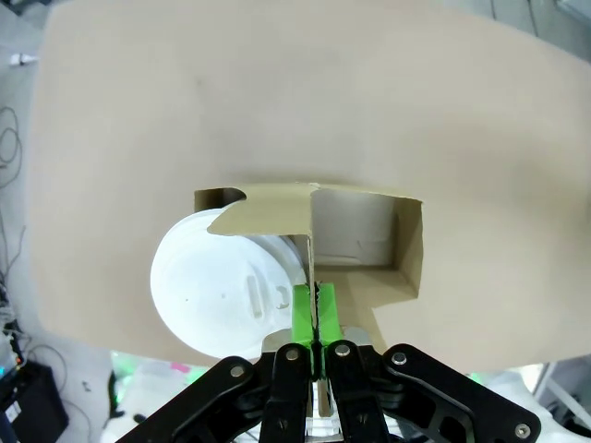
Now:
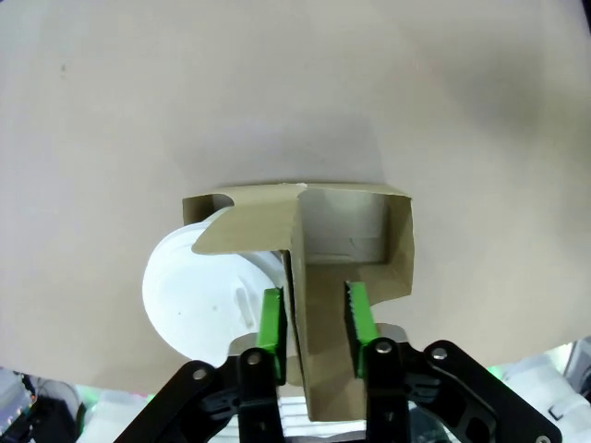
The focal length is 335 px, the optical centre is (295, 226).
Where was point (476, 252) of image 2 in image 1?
[486, 284]
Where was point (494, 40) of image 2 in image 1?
[528, 134]
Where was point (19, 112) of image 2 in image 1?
[134, 104]
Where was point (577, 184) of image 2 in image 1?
[564, 245]
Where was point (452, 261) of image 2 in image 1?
[469, 288]
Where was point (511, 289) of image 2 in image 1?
[505, 314]
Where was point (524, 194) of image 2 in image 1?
[526, 248]
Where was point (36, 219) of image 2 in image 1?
[140, 206]
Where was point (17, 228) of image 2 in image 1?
[113, 210]
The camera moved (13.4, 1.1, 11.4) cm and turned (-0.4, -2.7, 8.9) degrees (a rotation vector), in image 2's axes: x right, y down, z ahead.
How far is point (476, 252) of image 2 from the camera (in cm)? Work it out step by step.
Same point in image 1: (486, 284)
Lens distortion: too large to triangulate
Estimated depth ≈ 34.7 cm
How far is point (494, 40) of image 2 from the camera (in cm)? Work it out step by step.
Same point in image 1: (528, 134)
Lens distortion: too large to triangulate
Estimated depth ≈ 30.0 cm
